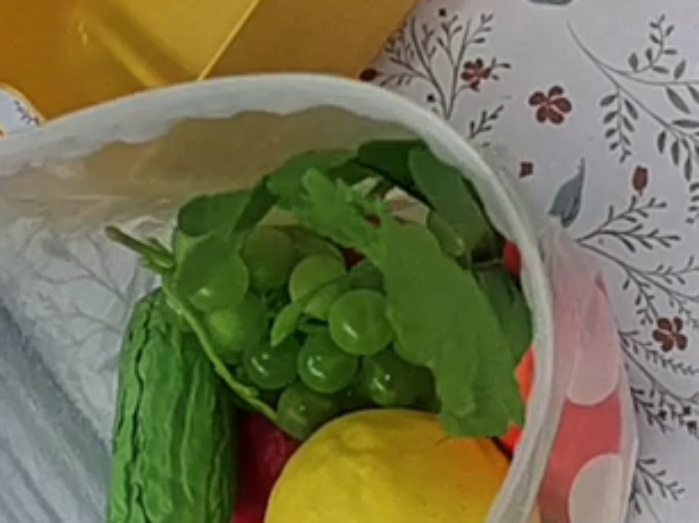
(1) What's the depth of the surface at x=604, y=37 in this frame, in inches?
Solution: 11.8in.
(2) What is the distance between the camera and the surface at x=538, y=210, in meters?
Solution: Roughly 0.310m from the viewpoint.
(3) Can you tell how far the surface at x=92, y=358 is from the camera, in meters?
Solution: 0.405m, roughly.
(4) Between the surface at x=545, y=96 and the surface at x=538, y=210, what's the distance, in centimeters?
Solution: 4.7cm
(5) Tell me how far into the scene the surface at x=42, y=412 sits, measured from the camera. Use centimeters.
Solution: It's 42.0cm away.
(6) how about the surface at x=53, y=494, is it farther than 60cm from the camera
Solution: no
